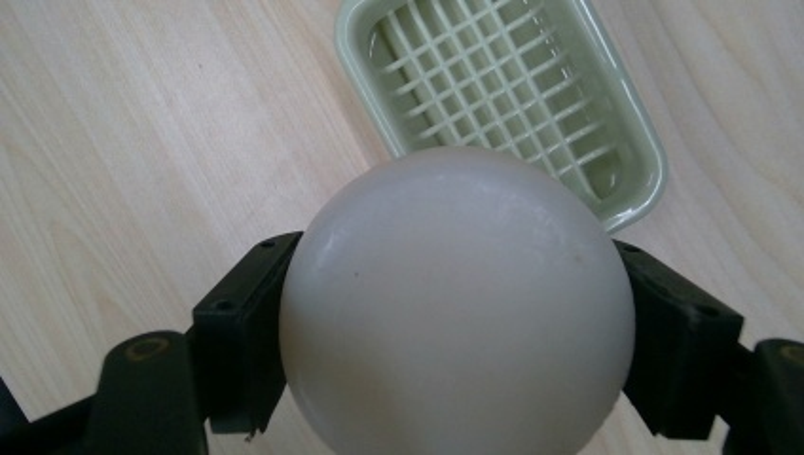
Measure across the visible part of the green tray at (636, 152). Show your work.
True size ≈ 12.0 cm
Opposite edges: (335, 23), (655, 136)
Apparent size = √((655 - 335)² + (136 - 23)²) = 339 px
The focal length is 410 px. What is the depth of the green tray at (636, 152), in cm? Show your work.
Distance = focal length × true size / apparent size = 410 × 12.0 / 339 = 14.5 cm
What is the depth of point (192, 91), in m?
0.187
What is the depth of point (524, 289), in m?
0.069
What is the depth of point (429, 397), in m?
0.071
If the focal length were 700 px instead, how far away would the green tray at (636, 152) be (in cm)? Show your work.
Distance = focal length × true size / apparent size = 700 × 12.0 / 339 = 24.8 cm
